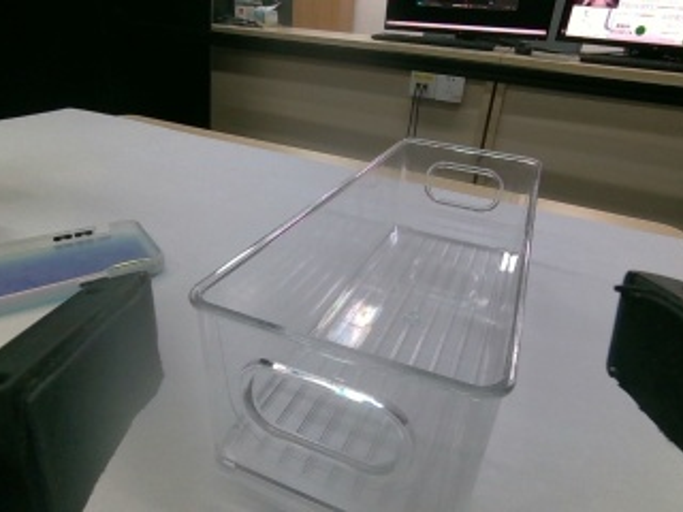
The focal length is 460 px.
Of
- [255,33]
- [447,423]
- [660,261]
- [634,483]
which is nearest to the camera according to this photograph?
[447,423]

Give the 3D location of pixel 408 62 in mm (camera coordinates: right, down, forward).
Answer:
(165, -473, 1130)

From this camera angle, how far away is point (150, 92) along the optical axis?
142.2 centimetres

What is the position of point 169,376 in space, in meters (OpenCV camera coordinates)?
(-0.082, 0.057, 0.220)

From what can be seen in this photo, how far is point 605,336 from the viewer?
270 millimetres

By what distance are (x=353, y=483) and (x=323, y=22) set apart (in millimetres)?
3569

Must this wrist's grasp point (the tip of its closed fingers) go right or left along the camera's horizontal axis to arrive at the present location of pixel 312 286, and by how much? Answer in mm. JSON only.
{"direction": "left", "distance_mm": 23}

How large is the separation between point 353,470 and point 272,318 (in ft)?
0.24

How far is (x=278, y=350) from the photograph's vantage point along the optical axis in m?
0.14

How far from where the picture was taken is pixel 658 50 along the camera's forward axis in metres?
1.44

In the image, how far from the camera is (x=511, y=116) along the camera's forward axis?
4.711ft

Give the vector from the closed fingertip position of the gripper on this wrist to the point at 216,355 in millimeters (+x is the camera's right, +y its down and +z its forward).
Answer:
(-48, 23, 35)

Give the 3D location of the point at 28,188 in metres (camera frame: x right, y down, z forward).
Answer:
(-0.273, -0.059, 0.401)

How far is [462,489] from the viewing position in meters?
0.14

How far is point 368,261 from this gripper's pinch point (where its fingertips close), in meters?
0.21

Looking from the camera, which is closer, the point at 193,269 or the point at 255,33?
the point at 193,269

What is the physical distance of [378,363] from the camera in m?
0.12

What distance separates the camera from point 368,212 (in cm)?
29.8

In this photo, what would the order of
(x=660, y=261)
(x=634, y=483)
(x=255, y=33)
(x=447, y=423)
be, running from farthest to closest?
1. (x=255, y=33)
2. (x=660, y=261)
3. (x=634, y=483)
4. (x=447, y=423)

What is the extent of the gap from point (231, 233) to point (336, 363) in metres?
0.24

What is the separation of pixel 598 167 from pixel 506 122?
30.5 centimetres

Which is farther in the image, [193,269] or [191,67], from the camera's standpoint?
[191,67]

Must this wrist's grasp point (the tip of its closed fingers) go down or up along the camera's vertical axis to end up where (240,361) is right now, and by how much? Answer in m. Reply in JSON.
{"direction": "down", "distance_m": 0.025}

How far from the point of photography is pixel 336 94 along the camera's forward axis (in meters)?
1.61

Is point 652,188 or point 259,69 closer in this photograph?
point 652,188

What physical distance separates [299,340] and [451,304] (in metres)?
0.18

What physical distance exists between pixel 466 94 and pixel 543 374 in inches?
54.23
